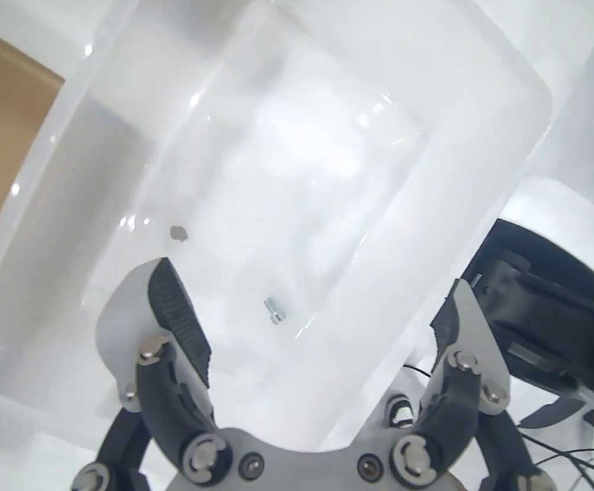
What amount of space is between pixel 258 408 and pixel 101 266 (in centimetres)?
18.6

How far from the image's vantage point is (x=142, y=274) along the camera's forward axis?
3.89 inches

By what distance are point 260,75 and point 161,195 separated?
0.375 feet

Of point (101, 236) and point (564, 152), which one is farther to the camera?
point (564, 152)

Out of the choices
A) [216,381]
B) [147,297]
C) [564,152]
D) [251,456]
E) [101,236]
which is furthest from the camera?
[564,152]

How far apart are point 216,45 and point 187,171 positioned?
8.7cm

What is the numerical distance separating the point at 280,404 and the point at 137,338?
0.219 m

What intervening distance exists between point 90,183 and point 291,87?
152 millimetres

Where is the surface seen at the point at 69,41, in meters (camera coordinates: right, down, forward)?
(-0.156, -0.140, 0.190)

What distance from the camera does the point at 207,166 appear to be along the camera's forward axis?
0.217 meters

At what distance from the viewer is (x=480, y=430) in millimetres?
74

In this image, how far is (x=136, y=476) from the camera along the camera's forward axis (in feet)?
0.224

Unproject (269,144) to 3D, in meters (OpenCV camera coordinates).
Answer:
(-0.021, -0.077, 0.224)

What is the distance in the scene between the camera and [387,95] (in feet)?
0.749

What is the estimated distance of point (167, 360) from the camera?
0.080m

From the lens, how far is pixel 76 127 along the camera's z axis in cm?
12.6

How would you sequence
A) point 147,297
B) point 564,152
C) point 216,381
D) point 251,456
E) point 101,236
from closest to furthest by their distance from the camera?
1. point 251,456
2. point 147,297
3. point 101,236
4. point 216,381
5. point 564,152

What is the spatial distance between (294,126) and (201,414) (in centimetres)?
20.6

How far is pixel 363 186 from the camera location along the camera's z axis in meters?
0.244

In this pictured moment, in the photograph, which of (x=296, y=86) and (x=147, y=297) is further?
(x=296, y=86)

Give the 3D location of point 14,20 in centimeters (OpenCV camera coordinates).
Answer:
(-19.0, -15.3, 17.9)

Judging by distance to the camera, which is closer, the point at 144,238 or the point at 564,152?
the point at 144,238

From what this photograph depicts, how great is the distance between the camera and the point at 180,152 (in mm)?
211
